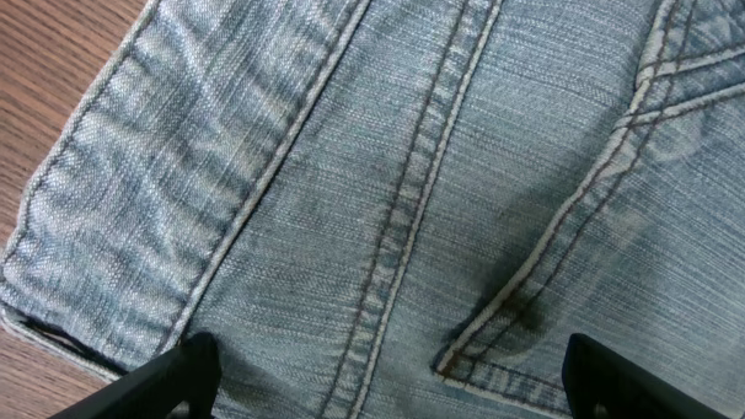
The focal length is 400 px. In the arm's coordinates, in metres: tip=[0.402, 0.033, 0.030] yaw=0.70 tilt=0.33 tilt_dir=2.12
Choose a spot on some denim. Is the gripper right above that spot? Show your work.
Denim: at (391, 183)
Where the gripper would land: (386, 305)
Offset right in the image ≈ 0.002 m
Offset up in the image ≈ 0.039 m
Image right, in the arm's axes = (cos(yaw), sin(yaw)) = (cos(0.70), sin(0.70)) = (0.765, 0.644)
Image up, in the arm's axes = (-sin(yaw), cos(yaw)) = (-0.644, 0.765)
Move = offset right × image right + offset up × image up = 0.002 × (0.765, 0.644) + 0.039 × (-0.644, 0.765) = (-0.024, 0.031) m
New position = tip + move = (0.402, 0.033) + (-0.024, 0.031) = (0.378, 0.064) m
Length of the move = √((-0.024)² + 0.031²) = 0.039 m
Lined up (within 0.02 m)? 0.039 ≥ 0.02, so no
